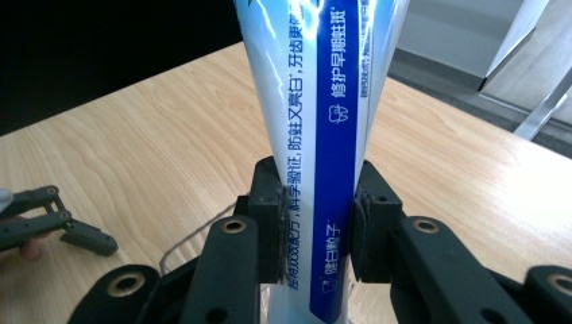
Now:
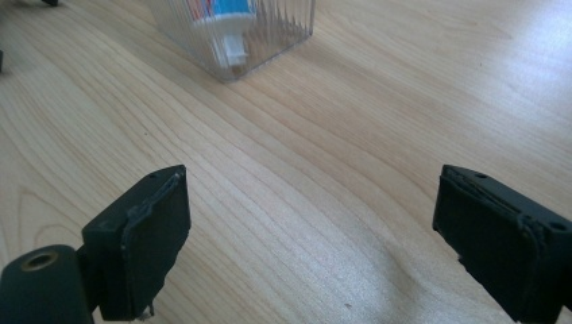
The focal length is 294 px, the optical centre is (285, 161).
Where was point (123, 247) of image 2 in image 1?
on the gripper
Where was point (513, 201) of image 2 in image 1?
on the gripper
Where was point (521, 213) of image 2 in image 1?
on the gripper
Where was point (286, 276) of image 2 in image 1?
out of view
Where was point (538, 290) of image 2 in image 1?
on the gripper
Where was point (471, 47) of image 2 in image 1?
out of view
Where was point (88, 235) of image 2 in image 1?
on the gripper
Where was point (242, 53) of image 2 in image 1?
out of view
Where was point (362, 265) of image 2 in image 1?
out of view
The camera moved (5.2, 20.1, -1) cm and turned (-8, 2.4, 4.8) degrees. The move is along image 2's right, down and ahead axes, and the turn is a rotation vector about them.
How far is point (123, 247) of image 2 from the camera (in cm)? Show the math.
Same point in image 1: it moves with the camera, so can't triangulate
Depth by eye ≈ 5.9 cm
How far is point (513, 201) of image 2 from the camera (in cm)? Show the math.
Same point in image 1: it moves with the camera, so can't triangulate
Depth by eye ≈ 6.8 cm
